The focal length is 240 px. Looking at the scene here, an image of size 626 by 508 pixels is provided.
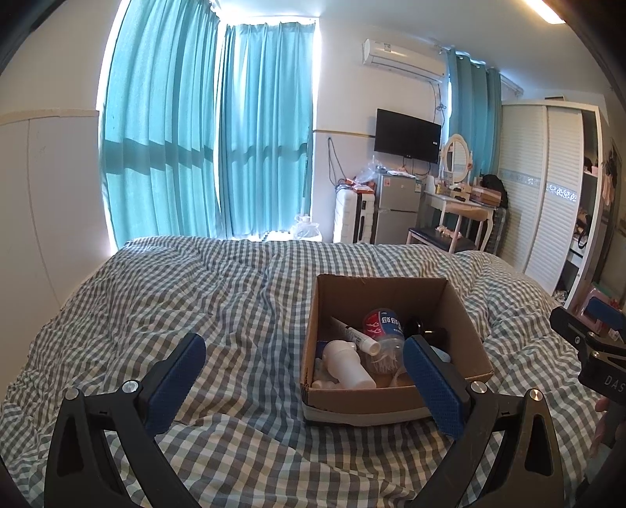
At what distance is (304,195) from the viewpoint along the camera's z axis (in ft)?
7.64

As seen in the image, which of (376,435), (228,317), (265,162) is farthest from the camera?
(265,162)

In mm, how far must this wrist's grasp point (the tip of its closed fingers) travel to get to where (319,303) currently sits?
241

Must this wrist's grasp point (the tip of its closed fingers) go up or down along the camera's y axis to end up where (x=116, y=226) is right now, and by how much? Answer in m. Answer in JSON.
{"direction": "up", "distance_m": 0.221}

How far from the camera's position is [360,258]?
61.3 cm

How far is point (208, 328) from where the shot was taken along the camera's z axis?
1.138 feet

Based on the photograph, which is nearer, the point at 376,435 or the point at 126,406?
the point at 126,406

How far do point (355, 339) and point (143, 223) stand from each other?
1180 millimetres

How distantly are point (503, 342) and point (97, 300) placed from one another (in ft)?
2.69

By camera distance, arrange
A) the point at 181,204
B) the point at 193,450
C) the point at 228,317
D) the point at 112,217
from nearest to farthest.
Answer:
the point at 193,450
the point at 228,317
the point at 112,217
the point at 181,204

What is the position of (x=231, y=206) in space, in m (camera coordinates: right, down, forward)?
(-0.725, -0.613, 2.283)

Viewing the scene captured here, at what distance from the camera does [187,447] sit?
150 mm

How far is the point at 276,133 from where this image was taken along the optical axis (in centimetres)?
203.4

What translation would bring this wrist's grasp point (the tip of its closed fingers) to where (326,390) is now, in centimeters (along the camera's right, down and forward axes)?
(2.1, 7.6, 6.7)

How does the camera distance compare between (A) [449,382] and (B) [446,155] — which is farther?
(B) [446,155]

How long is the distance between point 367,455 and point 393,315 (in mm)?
209

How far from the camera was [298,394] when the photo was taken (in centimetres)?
29.4

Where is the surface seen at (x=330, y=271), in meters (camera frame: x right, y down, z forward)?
(0.062, 0.008, 0.558)

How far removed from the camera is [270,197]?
2.32m

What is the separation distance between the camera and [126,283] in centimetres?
39.5

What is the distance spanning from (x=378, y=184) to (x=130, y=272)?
6.323 feet

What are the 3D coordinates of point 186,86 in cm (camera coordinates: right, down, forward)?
(-77.9, -121.3, 111.6)

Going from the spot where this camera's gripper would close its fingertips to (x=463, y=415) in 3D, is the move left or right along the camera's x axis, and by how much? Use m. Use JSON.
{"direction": "right", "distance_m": 0.052}

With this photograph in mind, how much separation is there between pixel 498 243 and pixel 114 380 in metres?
3.05

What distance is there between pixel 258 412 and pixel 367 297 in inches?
9.13

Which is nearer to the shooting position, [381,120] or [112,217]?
[112,217]

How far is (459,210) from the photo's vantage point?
1290 mm
